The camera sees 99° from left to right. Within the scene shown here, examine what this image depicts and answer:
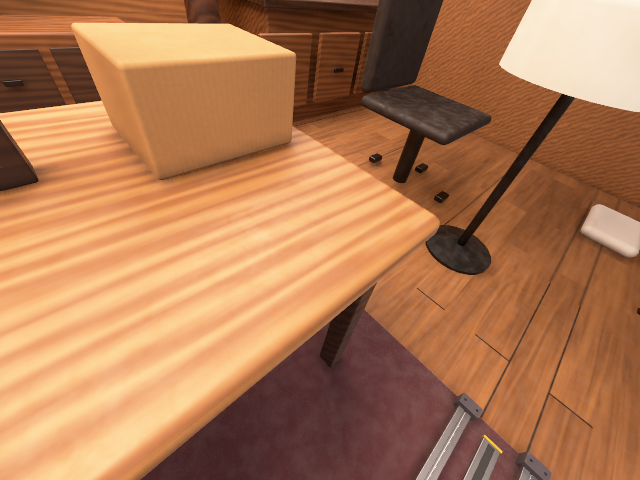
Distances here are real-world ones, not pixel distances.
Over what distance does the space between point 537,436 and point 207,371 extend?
1.200 m

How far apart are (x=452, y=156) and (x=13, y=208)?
8.555 feet

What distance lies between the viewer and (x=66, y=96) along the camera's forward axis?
171.7 centimetres

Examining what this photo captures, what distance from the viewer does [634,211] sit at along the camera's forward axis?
2094 mm

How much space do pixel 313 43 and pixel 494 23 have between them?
158.0 cm

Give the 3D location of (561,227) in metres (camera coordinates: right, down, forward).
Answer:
(1.612, -0.083, 1.815)

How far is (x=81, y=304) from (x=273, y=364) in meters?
0.229

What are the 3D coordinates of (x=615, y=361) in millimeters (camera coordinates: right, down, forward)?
(1267, 521, 1166)

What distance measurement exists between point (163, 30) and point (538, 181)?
2712 mm

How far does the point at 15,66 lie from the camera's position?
59.01 inches

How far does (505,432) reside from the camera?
0.922m

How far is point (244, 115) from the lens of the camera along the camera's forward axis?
20.08 inches

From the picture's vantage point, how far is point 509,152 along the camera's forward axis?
2567 mm

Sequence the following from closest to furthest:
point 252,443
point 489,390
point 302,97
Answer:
1. point 252,443
2. point 489,390
3. point 302,97

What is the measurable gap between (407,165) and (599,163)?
69.48 inches

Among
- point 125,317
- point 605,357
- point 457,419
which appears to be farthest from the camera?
point 605,357

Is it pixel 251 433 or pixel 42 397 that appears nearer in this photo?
pixel 42 397

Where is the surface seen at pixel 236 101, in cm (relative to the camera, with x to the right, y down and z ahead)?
(-14.8, -24.6, 48.3)

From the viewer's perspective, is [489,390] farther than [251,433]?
Yes

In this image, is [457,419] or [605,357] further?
[605,357]

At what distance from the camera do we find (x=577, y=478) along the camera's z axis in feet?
2.816

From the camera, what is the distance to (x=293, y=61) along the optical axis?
513 mm

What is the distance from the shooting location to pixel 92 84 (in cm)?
175.6
